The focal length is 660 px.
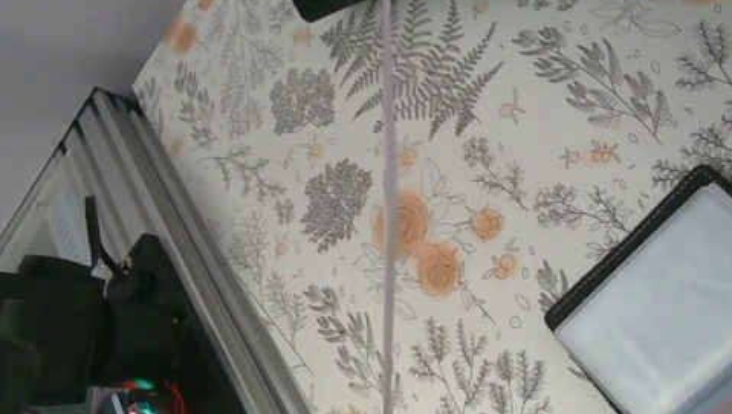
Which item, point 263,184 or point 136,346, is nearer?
point 136,346

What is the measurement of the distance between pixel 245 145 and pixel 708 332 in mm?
352

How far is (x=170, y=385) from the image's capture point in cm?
46.5

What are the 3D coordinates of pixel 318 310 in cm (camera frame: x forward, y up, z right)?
(42.0, -6.7, -3.0)

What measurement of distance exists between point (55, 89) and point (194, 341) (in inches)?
13.26

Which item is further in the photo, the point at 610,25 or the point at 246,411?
the point at 246,411

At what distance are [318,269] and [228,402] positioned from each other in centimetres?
10.9

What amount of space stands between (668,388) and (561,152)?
0.130 metres

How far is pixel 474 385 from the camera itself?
33.9cm

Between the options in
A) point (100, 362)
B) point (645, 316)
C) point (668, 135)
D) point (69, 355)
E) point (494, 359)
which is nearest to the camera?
point (645, 316)

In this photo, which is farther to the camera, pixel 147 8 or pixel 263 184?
pixel 147 8

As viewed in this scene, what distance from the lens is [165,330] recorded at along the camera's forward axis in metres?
0.465

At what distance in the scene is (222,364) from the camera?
45.7 cm

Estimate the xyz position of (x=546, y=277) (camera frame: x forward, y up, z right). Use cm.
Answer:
(33.0, -3.6, 9.2)

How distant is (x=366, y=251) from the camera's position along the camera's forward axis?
407mm

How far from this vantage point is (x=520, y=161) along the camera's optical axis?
356 mm

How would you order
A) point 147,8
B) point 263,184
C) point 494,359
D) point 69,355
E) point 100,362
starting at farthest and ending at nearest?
point 147,8 → point 263,184 → point 100,362 → point 69,355 → point 494,359

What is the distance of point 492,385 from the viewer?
33.3 centimetres

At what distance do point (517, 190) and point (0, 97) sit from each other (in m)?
0.521

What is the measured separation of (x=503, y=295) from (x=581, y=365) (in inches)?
2.36

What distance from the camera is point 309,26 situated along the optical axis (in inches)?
19.44

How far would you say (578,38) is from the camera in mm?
352

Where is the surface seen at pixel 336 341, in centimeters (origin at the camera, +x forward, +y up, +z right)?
(40.5, -8.4, -1.8)
